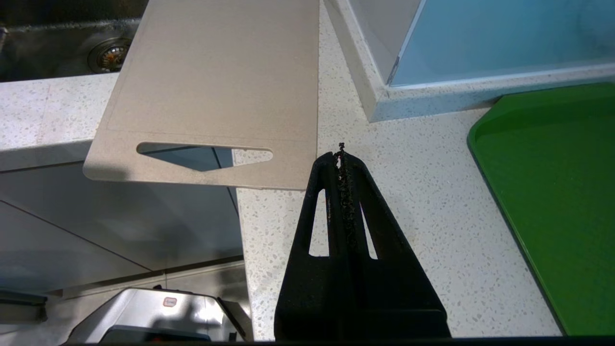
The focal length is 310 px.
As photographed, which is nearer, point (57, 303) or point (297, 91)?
point (297, 91)

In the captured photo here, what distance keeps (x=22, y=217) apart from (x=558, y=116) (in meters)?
0.840

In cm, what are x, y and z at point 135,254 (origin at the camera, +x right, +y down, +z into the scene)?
(-42.9, 20.0, 76.2)

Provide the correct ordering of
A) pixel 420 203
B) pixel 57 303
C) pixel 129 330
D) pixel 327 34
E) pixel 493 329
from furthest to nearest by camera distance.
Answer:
pixel 57 303 > pixel 129 330 > pixel 327 34 > pixel 420 203 > pixel 493 329

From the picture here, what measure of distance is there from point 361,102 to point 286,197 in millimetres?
174

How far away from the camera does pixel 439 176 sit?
0.388 metres

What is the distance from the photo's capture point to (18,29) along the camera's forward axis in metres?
0.685

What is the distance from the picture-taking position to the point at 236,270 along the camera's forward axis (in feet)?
3.541

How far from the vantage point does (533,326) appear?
307 mm

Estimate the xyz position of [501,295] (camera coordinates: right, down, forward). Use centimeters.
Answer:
(20.4, 12.7, 32.1)

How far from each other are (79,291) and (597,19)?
55.77 inches

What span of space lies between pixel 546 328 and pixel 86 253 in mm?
843

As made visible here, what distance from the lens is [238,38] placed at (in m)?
0.440

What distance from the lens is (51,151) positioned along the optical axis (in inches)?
14.14

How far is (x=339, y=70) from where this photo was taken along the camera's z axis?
0.439 meters

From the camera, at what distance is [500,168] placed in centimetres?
39.9

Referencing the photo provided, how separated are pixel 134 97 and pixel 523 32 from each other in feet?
1.523

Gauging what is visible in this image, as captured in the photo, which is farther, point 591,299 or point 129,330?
point 129,330

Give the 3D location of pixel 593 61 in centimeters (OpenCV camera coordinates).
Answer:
(40.0, -15.8, 42.8)

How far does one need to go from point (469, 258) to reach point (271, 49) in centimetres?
36.9

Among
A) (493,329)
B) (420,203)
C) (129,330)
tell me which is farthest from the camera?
(129,330)

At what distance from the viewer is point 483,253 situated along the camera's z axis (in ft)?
1.120

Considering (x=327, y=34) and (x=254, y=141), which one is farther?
(x=327, y=34)
